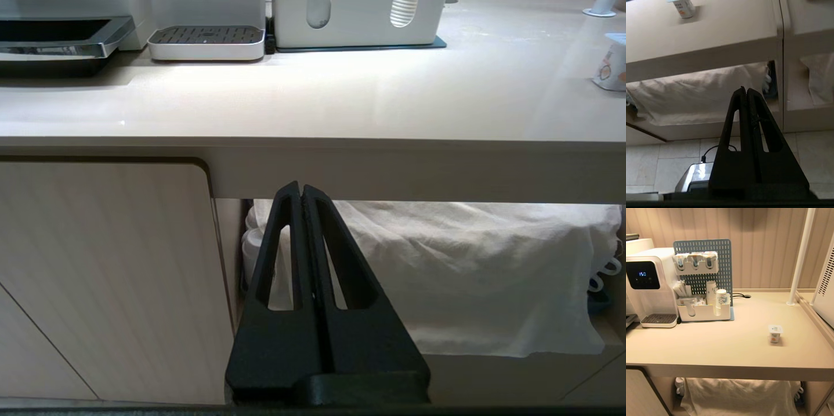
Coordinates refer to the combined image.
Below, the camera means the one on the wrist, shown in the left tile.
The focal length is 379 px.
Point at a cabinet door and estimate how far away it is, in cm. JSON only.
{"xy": [59, 277], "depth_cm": 64.6}
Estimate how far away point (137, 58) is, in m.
0.63
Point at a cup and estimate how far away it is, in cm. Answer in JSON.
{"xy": [616, 67], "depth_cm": 50.8}
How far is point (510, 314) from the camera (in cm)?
77.4
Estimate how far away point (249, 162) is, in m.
0.47
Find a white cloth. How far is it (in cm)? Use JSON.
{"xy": [465, 271], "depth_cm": 75.7}
